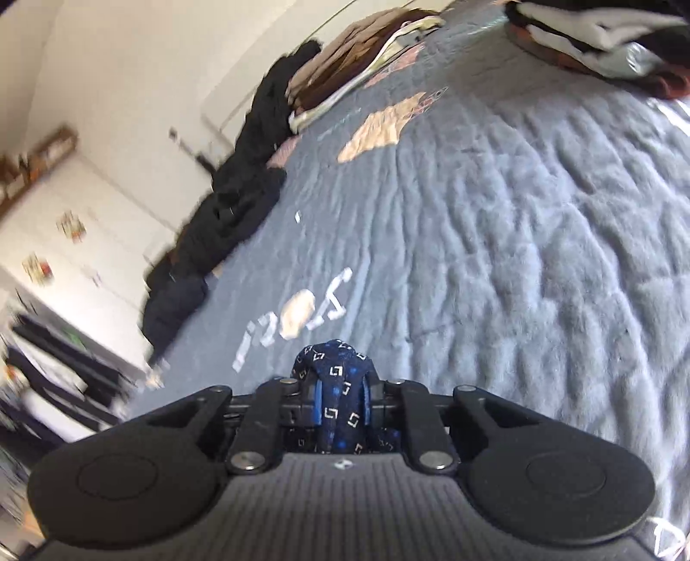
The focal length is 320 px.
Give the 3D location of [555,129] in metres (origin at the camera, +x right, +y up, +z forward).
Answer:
(0.197, 0.148, 0.219)

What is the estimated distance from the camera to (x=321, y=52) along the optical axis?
3.201 ft

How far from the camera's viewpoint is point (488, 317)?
192 mm

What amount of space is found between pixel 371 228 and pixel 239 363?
24.6cm

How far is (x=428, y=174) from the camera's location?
13.41 inches

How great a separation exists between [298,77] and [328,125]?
0.35 meters

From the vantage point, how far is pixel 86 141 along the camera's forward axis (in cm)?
173.5

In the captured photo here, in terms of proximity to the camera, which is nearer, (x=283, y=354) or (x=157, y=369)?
(x=283, y=354)

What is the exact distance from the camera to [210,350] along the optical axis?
0.51 meters

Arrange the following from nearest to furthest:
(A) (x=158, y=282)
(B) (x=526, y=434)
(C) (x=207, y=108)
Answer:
(B) (x=526, y=434), (A) (x=158, y=282), (C) (x=207, y=108)

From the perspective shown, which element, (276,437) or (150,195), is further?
(150,195)

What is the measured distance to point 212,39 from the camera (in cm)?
122.9

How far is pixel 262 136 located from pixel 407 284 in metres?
1.21

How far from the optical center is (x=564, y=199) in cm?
18.5

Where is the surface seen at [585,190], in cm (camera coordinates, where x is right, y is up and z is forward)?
(17.5, 7.2, 17.2)

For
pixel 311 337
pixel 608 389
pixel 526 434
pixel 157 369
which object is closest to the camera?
pixel 526 434

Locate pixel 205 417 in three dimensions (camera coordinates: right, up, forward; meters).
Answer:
(-0.035, -0.033, 0.073)

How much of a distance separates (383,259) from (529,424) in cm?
25.6

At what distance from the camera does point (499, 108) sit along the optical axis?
303 mm

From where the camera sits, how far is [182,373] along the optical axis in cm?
55.7

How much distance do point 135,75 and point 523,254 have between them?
90.19 inches

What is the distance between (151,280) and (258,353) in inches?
50.95

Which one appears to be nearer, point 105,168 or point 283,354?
point 283,354
